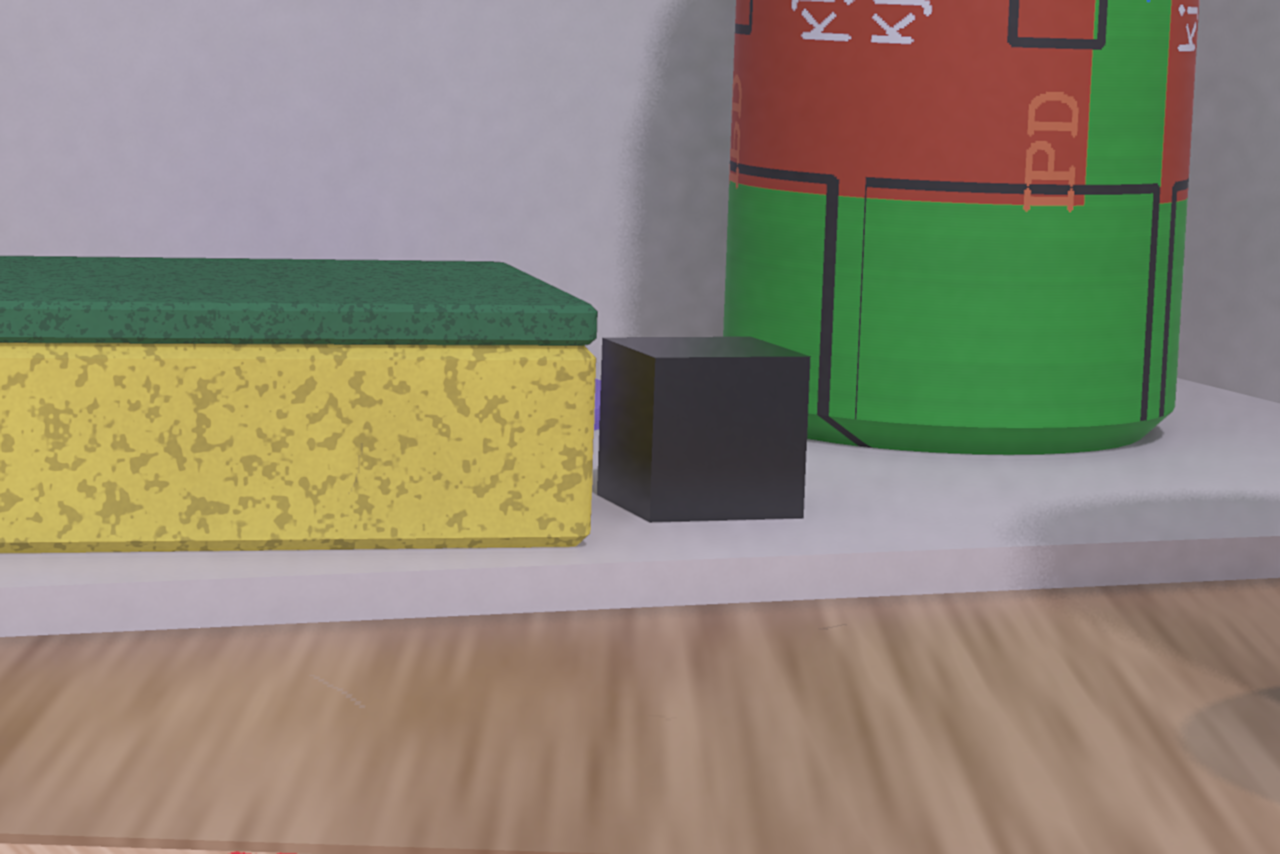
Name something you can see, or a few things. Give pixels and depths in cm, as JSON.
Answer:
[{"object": "block", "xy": [703, 428], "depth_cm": 49.5}]

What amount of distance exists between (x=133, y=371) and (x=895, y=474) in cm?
15.7

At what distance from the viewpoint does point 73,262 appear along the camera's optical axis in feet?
1.651

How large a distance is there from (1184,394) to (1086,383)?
106mm

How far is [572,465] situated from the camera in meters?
0.467

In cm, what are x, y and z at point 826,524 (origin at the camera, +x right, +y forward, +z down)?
(3.0, 49.9, 1.5)

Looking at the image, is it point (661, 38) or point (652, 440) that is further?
point (661, 38)

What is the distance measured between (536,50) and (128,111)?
90 millimetres

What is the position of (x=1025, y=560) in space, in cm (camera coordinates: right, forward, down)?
(6.0, 48.6, 2.1)

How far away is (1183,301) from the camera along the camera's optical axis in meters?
0.701

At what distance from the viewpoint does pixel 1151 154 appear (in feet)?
1.897

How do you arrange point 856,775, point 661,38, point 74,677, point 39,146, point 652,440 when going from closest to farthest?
point 856,775, point 74,677, point 652,440, point 39,146, point 661,38

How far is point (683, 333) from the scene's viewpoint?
0.702 m

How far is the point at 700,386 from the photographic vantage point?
494 millimetres

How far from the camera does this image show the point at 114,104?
0.647 metres

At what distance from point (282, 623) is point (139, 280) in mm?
67

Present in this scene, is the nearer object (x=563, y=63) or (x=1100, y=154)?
(x=1100, y=154)

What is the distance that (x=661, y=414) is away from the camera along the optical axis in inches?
19.39
